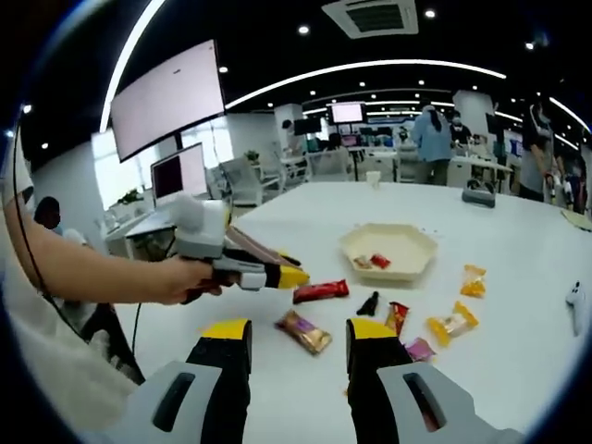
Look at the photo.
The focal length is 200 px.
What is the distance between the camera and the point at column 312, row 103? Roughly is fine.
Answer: About 191 in
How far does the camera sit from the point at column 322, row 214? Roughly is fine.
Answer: About 27 in
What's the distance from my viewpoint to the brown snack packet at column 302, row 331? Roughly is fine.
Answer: About 9 in
